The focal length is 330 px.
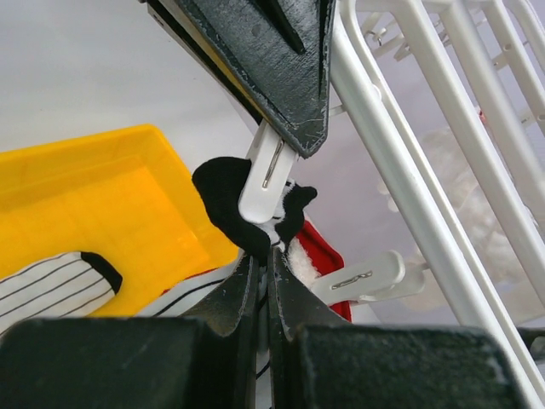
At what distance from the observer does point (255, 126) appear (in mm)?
765

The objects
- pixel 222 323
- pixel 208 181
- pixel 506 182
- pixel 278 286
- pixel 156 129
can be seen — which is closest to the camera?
pixel 222 323

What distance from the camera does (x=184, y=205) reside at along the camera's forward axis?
51.9 cm

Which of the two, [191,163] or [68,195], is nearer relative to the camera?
[68,195]

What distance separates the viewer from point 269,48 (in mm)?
105

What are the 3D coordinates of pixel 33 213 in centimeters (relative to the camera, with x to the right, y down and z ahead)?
(-28.4, 0.7, 39.2)

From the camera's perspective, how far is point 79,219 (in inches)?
16.68

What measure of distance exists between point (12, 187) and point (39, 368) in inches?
17.61

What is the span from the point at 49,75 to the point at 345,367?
0.615m

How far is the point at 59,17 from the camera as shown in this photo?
562mm

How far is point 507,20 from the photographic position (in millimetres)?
237

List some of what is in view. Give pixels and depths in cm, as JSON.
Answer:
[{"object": "white clip", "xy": [265, 182], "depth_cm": 12.9}, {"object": "free clip", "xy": [366, 278], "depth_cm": 15.0}]

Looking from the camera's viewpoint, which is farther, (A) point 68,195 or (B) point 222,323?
(A) point 68,195

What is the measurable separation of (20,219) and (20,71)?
236 millimetres

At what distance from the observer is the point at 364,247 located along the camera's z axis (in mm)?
714

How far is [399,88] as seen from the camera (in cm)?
57.2

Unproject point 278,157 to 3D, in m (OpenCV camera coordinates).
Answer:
(0.002, -0.019, 0.125)

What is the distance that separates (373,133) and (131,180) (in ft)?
1.489
